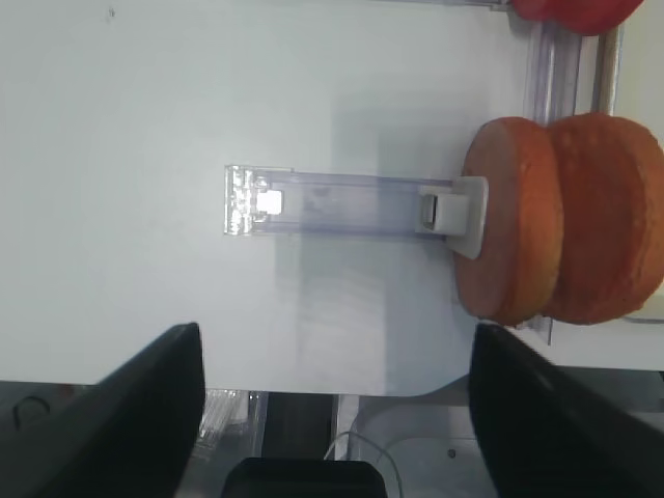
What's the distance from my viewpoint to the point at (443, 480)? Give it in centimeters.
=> 53.7 centimeters
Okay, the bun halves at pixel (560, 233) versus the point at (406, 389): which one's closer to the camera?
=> the bun halves at pixel (560, 233)
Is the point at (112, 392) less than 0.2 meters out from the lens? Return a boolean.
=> true
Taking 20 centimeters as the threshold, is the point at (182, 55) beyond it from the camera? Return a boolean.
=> true
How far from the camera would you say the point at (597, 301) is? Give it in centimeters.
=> 21.9 centimeters
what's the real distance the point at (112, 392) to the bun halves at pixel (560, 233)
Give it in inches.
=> 6.5 inches
